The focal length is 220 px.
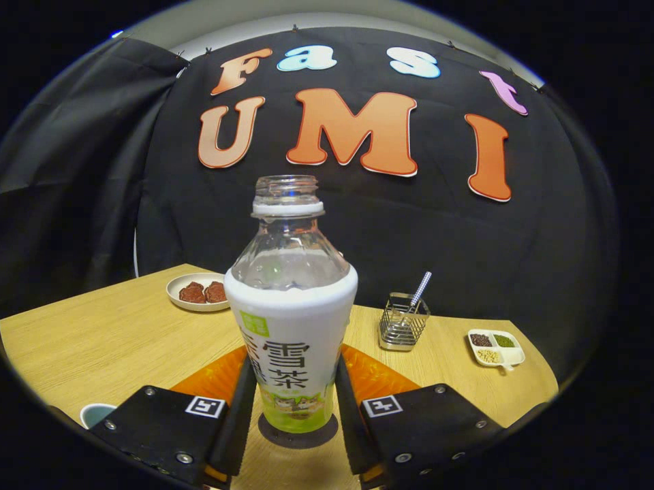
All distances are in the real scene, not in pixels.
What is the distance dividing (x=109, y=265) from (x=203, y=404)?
1.035 m

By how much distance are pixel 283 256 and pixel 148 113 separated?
122.4cm

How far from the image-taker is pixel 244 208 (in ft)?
2.035

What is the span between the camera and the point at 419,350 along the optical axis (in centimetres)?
33.1

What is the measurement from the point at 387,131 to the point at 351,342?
548 mm

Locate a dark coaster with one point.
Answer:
(297, 439)

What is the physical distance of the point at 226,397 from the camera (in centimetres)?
7.0

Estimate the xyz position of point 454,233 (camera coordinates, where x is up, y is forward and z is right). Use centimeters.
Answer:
(3.6, 48.8, 31.5)

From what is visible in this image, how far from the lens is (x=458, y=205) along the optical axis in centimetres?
47.5

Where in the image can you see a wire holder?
(404, 320)

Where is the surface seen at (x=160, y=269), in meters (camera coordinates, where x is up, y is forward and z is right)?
(-0.115, 0.743, -0.692)

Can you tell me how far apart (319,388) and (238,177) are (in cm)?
65.7

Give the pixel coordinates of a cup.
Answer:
(96, 413)

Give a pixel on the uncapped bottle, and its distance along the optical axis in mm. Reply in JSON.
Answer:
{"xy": [291, 320], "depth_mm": 77}

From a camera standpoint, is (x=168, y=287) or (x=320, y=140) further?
(x=320, y=140)

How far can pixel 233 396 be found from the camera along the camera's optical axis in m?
0.073

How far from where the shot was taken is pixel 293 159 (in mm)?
550

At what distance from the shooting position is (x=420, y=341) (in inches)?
14.01

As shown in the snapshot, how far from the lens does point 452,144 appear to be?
452 mm

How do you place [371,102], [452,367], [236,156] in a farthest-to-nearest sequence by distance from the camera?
[236,156] → [371,102] → [452,367]

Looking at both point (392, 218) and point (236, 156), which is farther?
point (236, 156)
